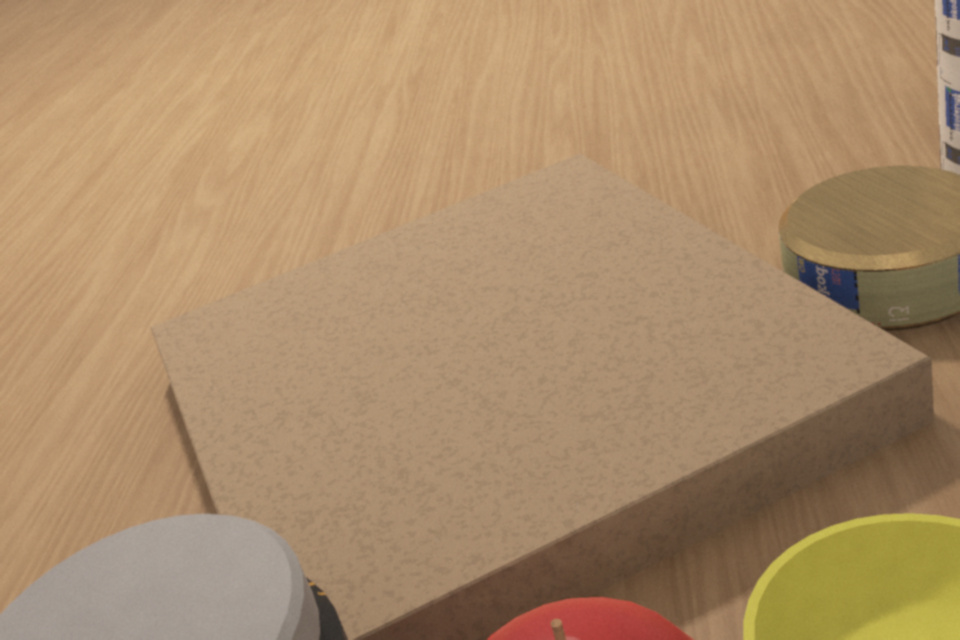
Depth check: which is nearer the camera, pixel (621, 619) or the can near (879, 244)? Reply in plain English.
Comparing pixel (621, 619) with the can near (879, 244), the nearer to the camera is pixel (621, 619).
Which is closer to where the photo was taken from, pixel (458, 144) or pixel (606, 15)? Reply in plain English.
In the comparison between pixel (458, 144) and pixel (606, 15), the closer to the camera is pixel (458, 144).
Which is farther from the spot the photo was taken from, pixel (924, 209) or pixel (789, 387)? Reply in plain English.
Ranking pixel (924, 209) and pixel (789, 387) by depth, the farther comes out as pixel (924, 209).
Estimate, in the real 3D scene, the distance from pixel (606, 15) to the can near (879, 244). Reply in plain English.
Pixel (606, 15) and the can near (879, 244) sit about 49.7 cm from each other.
